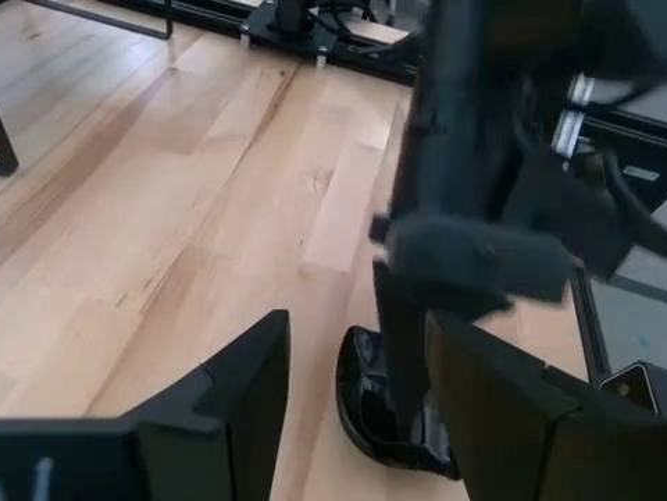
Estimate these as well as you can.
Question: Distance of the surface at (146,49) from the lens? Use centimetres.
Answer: Around 55.7 centimetres.

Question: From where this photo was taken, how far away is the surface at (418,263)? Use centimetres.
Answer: 14.1 centimetres.

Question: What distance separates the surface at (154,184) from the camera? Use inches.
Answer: Close to 15.8 inches.

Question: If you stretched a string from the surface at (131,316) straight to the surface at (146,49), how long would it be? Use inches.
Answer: They're about 15.7 inches apart.

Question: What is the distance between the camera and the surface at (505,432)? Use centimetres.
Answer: The surface at (505,432) sits about 7.0 centimetres away.

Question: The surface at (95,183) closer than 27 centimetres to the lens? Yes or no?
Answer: No.

